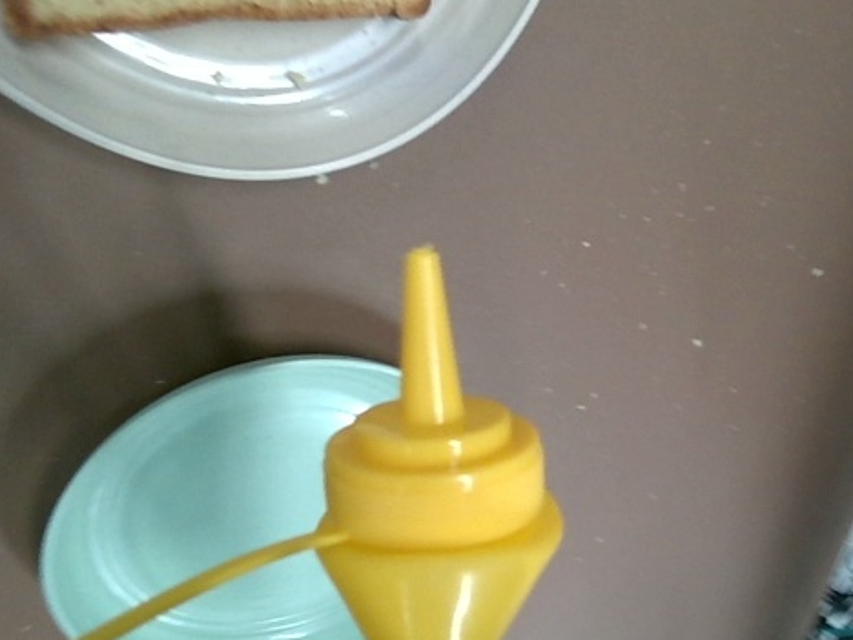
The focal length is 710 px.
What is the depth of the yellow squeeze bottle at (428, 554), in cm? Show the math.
Actual size ≈ 3.8 cm
Endpoints: (337, 585), (558, 511)
Apparent size = sqrt((558 - 337)^2 + (585 - 511)^2) = 233 px
Depth = focal length * actual size / apparent size = 710 * 3.8 / 233 = 11.6 cm
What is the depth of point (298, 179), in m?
0.26
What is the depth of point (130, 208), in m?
0.23
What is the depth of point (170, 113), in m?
0.21
